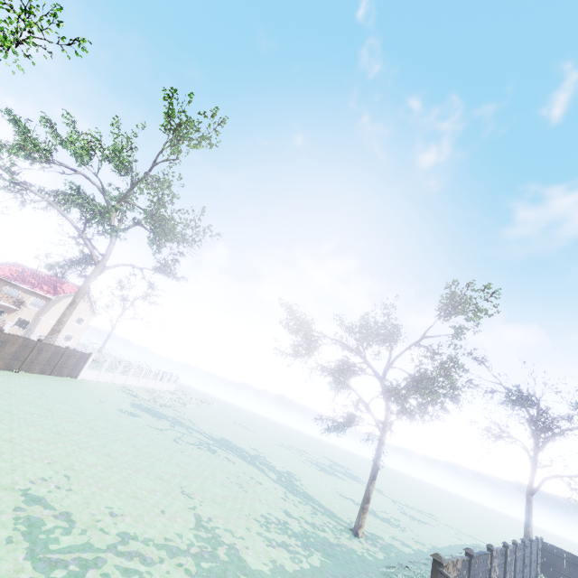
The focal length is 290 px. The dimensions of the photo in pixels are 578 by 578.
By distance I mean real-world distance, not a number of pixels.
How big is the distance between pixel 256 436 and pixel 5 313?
37622mm

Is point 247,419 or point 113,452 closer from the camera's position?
point 113,452

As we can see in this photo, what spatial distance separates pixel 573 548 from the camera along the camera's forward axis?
5803 cm

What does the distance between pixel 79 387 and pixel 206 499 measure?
18.0 m

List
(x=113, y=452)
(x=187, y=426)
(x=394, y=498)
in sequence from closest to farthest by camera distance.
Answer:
(x=113, y=452) < (x=187, y=426) < (x=394, y=498)

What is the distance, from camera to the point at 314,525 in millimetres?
14500

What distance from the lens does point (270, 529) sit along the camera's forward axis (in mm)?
11789

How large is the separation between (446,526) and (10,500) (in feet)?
117

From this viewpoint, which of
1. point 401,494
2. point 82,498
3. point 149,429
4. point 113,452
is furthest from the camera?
point 401,494

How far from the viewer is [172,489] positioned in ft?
38.7

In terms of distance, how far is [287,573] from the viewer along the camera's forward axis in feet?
30.1

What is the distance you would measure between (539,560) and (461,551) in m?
8.05

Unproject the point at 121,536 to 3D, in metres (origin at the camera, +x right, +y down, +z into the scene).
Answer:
(-4.49, 6.65, 7.75)

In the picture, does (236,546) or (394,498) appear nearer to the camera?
(236,546)

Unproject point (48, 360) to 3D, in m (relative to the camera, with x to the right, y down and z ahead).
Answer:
(-19.31, 5.76, 23.19)

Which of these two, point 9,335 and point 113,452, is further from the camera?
point 9,335

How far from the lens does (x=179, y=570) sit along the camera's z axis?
7359 millimetres

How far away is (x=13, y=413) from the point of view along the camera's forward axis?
13133 millimetres

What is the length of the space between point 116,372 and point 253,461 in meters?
20.7

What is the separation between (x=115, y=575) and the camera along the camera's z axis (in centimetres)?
640

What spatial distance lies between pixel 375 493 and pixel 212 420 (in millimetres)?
20553

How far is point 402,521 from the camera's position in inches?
906

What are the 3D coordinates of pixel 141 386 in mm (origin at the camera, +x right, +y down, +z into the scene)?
(-20725, 13626, 40562)
